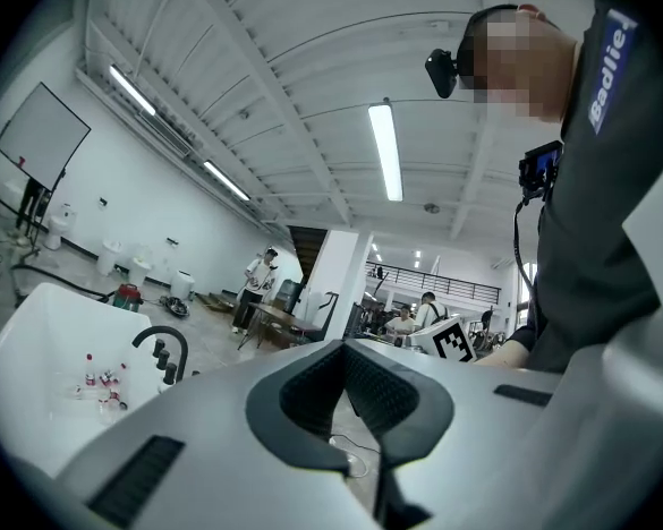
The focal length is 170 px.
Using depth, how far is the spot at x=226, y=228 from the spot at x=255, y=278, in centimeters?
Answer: 237.0 centimeters
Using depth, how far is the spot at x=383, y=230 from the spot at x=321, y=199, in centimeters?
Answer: 137.1 centimeters
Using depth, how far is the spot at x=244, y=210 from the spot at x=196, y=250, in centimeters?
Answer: 168.0 centimeters
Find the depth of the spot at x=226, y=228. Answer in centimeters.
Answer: 439.3 centimeters
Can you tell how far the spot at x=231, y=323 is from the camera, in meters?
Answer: 3.389 meters
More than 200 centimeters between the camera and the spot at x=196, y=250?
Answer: yes
